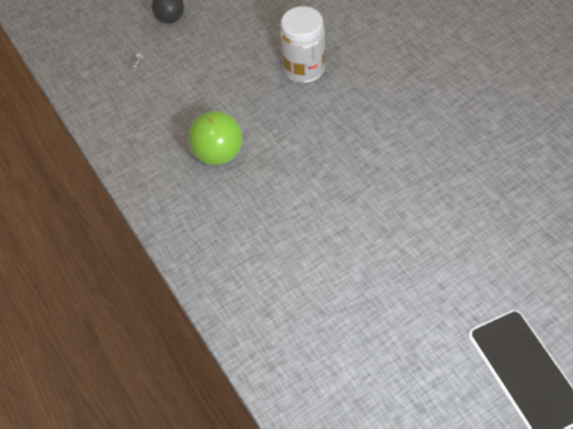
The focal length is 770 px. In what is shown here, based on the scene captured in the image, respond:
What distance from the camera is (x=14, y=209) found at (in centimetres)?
222.3

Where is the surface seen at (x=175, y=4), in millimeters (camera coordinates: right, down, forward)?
(-191, -362, 1316)

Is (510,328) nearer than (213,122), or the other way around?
(510,328)

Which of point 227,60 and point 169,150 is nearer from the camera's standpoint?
point 169,150

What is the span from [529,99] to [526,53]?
9.9cm

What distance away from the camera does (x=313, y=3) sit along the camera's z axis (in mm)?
1362

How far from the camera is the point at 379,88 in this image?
124.8 centimetres

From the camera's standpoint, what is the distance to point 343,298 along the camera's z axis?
1.054 metres

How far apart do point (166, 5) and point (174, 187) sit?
13.76 inches

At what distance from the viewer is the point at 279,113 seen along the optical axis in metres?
1.234

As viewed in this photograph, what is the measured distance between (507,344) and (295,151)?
42.4cm

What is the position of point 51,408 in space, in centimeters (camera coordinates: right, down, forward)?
(-58.8, 48.7, 189.7)

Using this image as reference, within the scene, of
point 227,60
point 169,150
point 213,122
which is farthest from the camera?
point 227,60

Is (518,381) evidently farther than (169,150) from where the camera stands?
No

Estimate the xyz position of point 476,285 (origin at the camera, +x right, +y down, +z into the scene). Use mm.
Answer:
(259, 97, 1054)

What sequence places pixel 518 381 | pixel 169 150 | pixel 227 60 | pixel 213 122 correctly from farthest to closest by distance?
pixel 227 60
pixel 169 150
pixel 213 122
pixel 518 381

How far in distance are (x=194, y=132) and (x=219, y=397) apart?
94.8cm

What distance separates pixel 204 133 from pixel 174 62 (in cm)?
23.8

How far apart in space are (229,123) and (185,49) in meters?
0.252

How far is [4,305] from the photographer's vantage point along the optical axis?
2058 mm

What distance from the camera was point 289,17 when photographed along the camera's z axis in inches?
46.96

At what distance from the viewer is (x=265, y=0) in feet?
4.505

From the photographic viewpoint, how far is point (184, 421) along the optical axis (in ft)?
6.113
